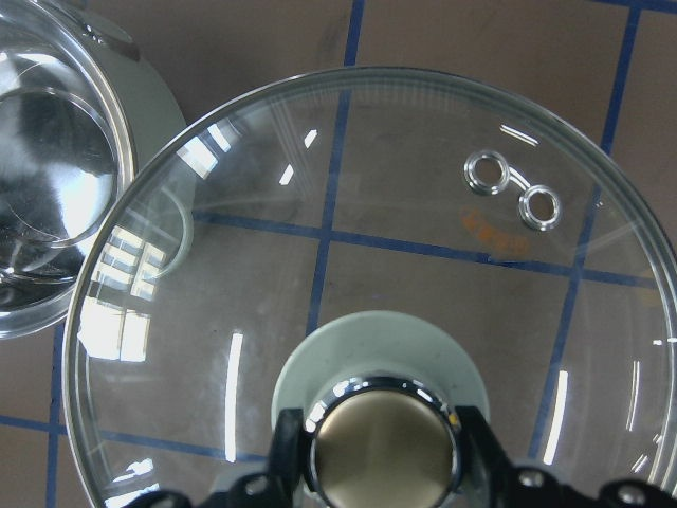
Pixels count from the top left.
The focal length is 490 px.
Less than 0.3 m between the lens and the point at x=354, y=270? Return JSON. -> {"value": false}
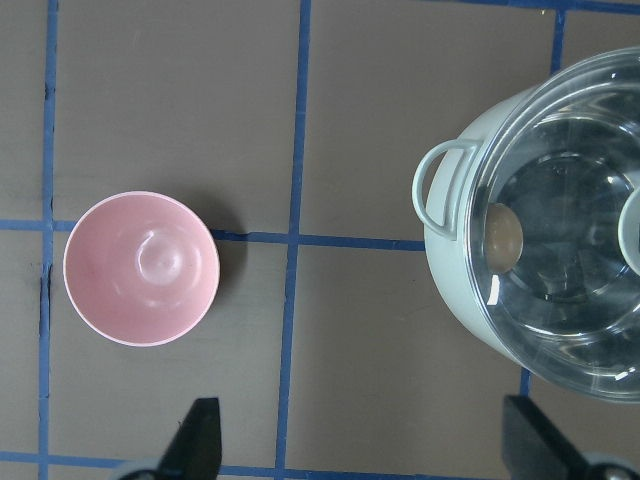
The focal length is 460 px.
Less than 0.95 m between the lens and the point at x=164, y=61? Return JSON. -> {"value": true}
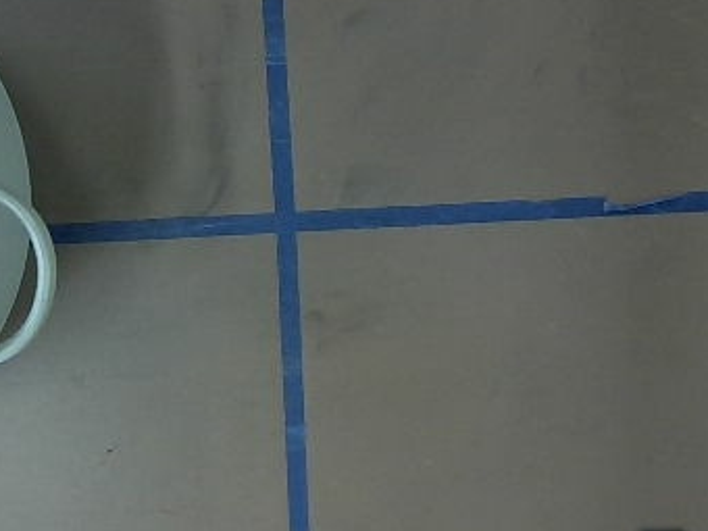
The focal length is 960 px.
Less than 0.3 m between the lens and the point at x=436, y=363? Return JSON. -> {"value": false}
